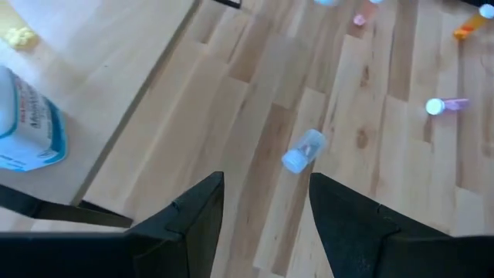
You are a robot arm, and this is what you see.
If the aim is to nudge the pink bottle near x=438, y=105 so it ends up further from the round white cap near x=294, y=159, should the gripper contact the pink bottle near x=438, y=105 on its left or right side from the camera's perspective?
left
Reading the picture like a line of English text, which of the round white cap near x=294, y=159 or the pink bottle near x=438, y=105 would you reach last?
the pink bottle
